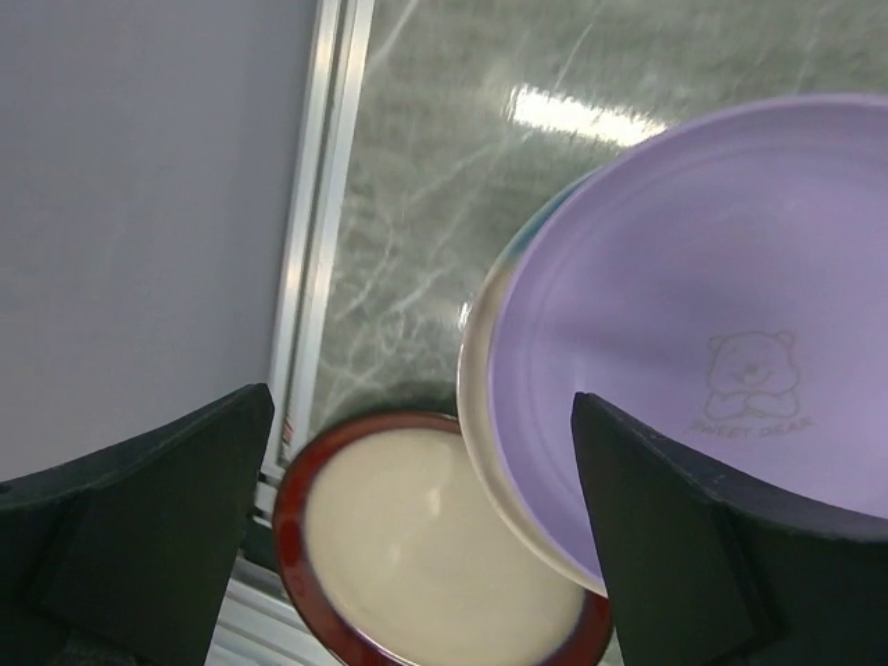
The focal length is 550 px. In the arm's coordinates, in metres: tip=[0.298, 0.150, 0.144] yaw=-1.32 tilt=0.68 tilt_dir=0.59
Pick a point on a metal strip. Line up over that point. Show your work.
Metal strip: pixel (325, 229)
Going straight down, the gripper lands at: (476, 338)
Error right in the picture ≈ -0.098 m
Error up in the picture ≈ 0.037 m
Picture right, in the arm's axes = (cos(yaw), sin(yaw)) = (cos(-1.32), sin(-1.32)) = (0.248, -0.969)
Picture up, in the arm's axes = (-sin(yaw), cos(yaw)) = (0.969, 0.248)
Move = error right × picture right + error up × picture up = -0.098 × (0.248, -0.969) + 0.037 × (0.969, 0.248) = (0.012, 0.104) m
Goal = tip + move = (0.298, 0.150) + (0.012, 0.104) = (0.310, 0.254) m
Length of the move = √(0.012² + 0.104²) = 0.105 m
Lined up before moving (within 0.02 m)? 0.105 ≥ 0.02, so no
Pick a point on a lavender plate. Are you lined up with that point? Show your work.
Lavender plate: pixel (701, 287)
Going straight down, the gripper lands at: (476, 338)
Error right in the picture ≈ 0.084 m
Error up in the picture ≈ 0.022 m
Picture right, in the arm's axes = (cos(yaw), sin(yaw)) = (cos(-1.32), sin(-1.32)) = (0.248, -0.969)
Picture up, in the arm's axes = (-sin(yaw), cos(yaw)) = (0.969, 0.248)
Move = error right × picture right + error up × picture up = 0.084 × (0.248, -0.969) + 0.022 × (0.969, 0.248) = (0.042, -0.076) m
Goal = tip + move = (0.298, 0.150) + (0.042, -0.076) = (0.340, 0.074) m
Length of the move = √(0.042² + (-0.076)²) = 0.087 m
Lined up (within 0.02 m)? 0.087 ≥ 0.02, so no
